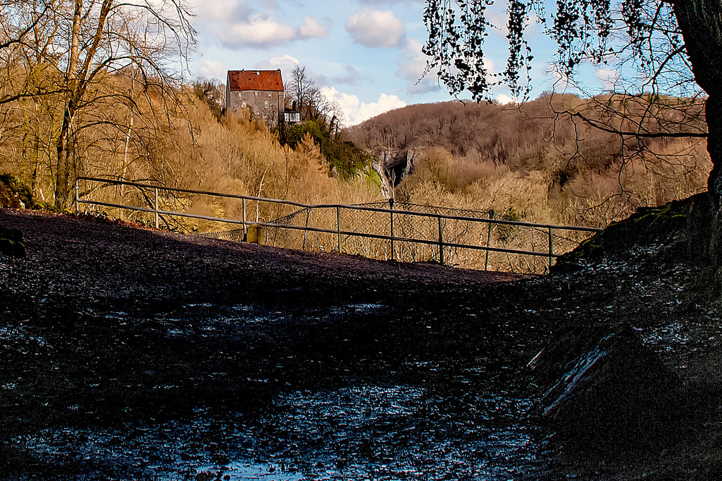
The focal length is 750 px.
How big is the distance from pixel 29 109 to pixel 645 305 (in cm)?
1375

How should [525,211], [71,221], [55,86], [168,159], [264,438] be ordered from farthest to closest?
1. [525,211]
2. [168,159]
3. [55,86]
4. [71,221]
5. [264,438]

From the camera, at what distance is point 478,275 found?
11940 millimetres

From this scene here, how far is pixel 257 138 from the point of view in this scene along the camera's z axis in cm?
4534

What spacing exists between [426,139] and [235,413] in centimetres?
7431

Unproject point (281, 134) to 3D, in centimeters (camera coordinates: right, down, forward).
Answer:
(-610, -807, 5632)

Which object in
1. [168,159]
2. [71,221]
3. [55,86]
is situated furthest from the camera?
[168,159]

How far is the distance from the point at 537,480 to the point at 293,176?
39.4m

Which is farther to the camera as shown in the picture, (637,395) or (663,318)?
(663,318)

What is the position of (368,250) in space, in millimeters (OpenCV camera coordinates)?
(195, 295, 23522)

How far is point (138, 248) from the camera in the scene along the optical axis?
35.8ft

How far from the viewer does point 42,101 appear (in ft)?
51.9

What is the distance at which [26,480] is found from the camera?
363cm

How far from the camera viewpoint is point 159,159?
57.7 ft

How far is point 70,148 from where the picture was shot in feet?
51.2

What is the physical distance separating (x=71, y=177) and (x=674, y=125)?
12314mm

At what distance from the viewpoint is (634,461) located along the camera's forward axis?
398cm

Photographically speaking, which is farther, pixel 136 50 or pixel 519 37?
pixel 136 50

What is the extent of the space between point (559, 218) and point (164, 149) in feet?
92.2

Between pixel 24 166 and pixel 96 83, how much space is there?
8.42 ft

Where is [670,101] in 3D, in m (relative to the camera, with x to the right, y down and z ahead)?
(3.41, -1.55, 8.54)

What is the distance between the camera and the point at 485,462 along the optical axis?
164 inches
